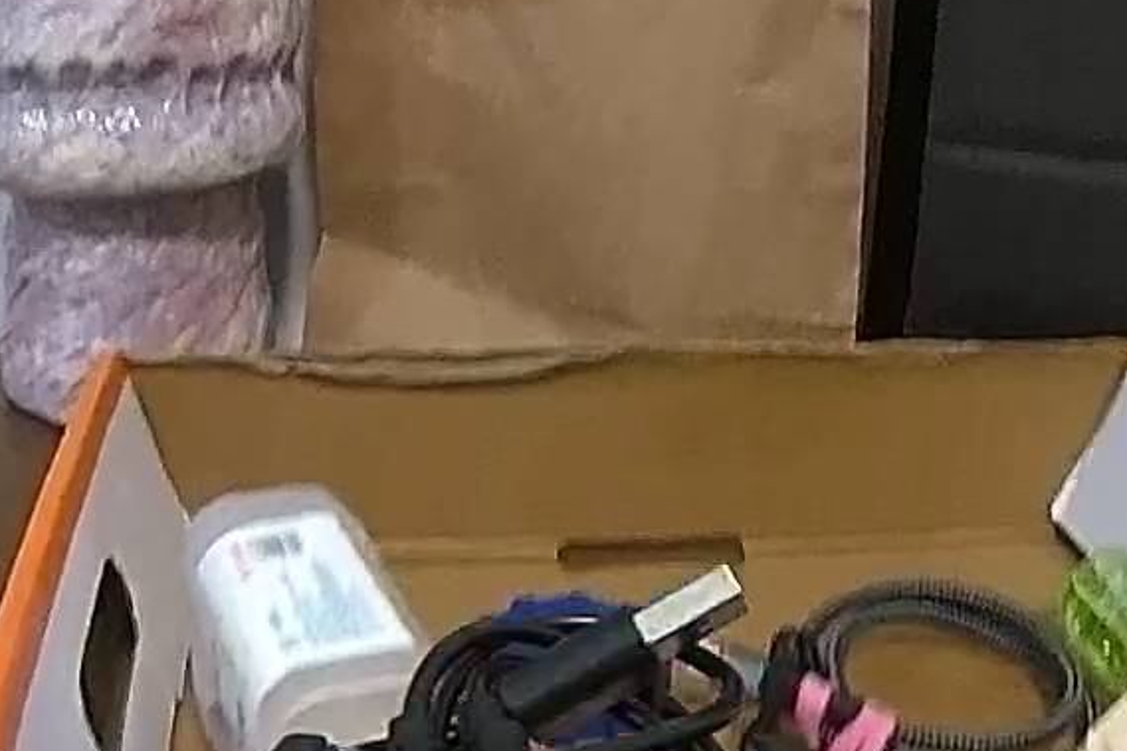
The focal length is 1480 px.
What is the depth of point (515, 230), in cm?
53.4
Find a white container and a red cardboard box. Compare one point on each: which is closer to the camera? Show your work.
White container: at (307, 637), depth ≈ 28.9 cm
Red cardboard box: at (494, 474), depth ≈ 44.9 cm
Depths: 28.9 < 44.9
Closer: white container
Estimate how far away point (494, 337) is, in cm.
54.2
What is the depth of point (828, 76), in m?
0.505
